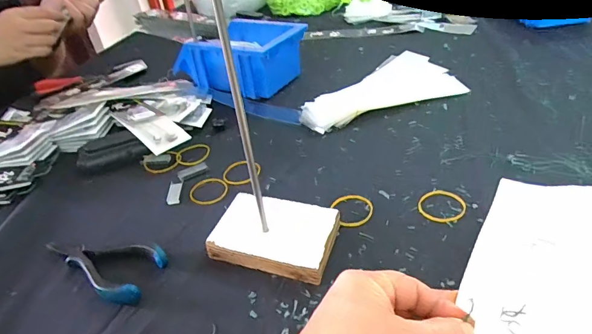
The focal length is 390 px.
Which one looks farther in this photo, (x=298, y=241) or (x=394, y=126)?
(x=394, y=126)

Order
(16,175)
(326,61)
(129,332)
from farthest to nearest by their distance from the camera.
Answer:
(326,61)
(16,175)
(129,332)

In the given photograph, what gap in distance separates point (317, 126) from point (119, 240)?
25.7 cm

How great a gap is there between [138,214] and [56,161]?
175mm

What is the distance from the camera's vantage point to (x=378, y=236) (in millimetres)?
346

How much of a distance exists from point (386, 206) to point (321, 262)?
102mm

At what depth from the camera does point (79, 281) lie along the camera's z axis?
33.3cm

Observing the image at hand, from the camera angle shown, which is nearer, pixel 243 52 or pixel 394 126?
pixel 394 126

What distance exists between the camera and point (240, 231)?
0.340 meters

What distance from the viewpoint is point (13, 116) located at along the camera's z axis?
1.895ft

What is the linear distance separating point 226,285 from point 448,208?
0.693ft

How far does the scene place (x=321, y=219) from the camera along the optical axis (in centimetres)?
34.3

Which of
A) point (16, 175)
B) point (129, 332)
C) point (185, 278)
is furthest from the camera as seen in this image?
point (16, 175)

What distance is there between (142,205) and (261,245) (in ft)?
0.518

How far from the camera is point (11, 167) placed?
0.456 m

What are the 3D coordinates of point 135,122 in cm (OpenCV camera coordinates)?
(-19.9, -5.5, 48.9)

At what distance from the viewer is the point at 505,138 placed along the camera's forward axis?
44.8 cm

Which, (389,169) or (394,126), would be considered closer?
(389,169)

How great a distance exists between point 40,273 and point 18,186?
0.140 m

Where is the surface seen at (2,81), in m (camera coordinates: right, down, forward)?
(-0.506, -0.147, 0.679)

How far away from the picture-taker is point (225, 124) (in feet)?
1.725

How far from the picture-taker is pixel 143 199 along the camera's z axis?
0.418 m

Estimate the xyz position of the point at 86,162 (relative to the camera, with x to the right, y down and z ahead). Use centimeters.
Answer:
(-24.6, -0.5, 46.2)
